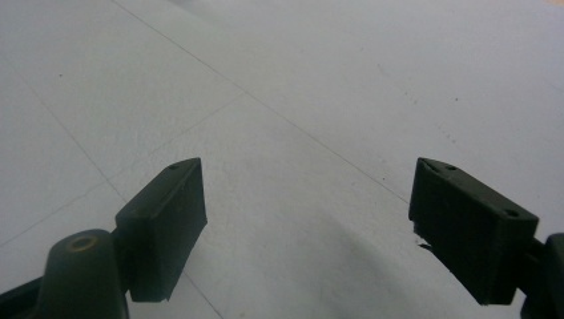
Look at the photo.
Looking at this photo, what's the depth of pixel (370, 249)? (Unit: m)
0.131 meters.

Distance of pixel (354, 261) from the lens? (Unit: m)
0.128 meters.

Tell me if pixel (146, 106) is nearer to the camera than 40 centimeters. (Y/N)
Y.

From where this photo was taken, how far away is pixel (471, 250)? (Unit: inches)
2.8 inches.

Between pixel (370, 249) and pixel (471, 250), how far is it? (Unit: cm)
6.3 centimeters.

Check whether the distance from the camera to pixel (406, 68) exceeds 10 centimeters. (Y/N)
Y.

